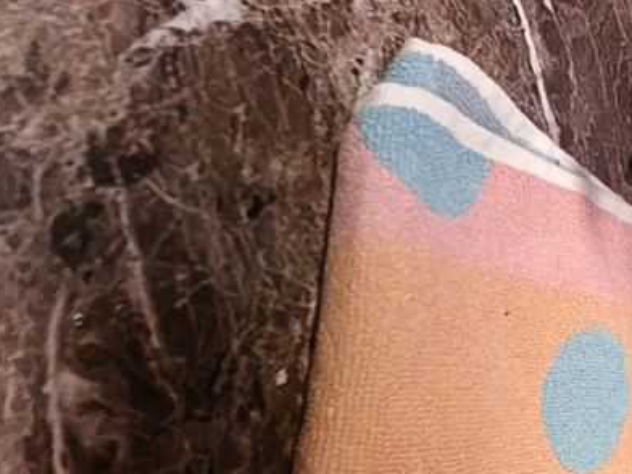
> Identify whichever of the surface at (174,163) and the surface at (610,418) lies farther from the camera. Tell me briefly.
The surface at (610,418), it's more distant.
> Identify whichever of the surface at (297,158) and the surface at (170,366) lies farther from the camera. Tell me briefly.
The surface at (297,158), it's more distant.
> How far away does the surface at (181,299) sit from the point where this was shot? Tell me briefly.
Roughly 10.1 centimetres.
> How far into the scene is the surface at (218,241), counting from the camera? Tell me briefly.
Somewhere near 10.7 centimetres.
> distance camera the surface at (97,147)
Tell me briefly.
About 9.7 centimetres from the camera.
